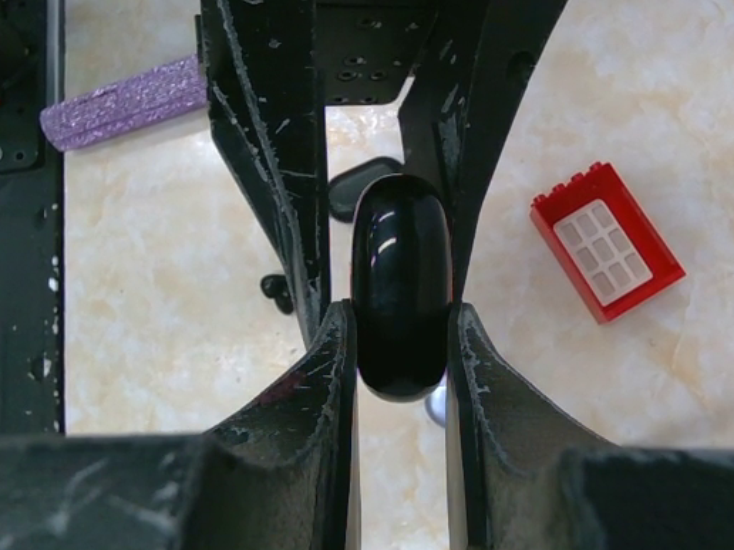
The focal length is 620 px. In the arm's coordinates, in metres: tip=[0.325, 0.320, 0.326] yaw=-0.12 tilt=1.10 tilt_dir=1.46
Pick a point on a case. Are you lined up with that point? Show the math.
Case: at (397, 269)
Going straight down, the gripper lands at: (428, 358)
Error right in the picture ≈ -0.002 m
Error up in the picture ≈ 0.008 m
Picture right, in the arm's axes = (cos(yaw), sin(yaw)) = (cos(-0.12), sin(-0.12)) = (0.993, -0.120)
Picture up, in the arm's axes = (-sin(yaw), cos(yaw)) = (0.120, 0.993)
Move = error right * picture right + error up * picture up = -0.002 * (0.993, -0.120) + 0.008 * (0.120, 0.993) = (-0.001, 0.008) m
Target = tip + move = (0.325, 0.320) + (-0.001, 0.008) = (0.324, 0.328) m
Length of the move = sqrt((-0.001)^2 + 0.008^2) = 0.008 m
Lined up (within 0.02 m)? 0.008 < 0.02, so yes
